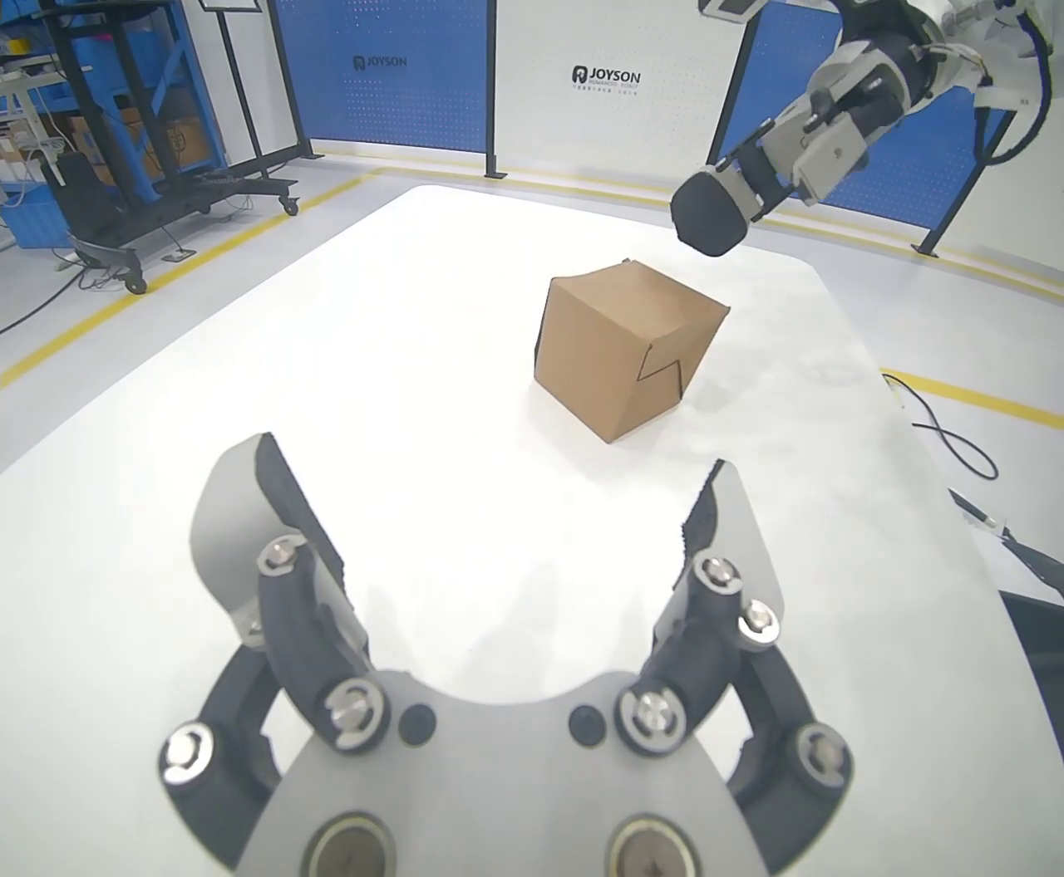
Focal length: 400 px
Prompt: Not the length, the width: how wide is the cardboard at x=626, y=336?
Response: about 4.4 in

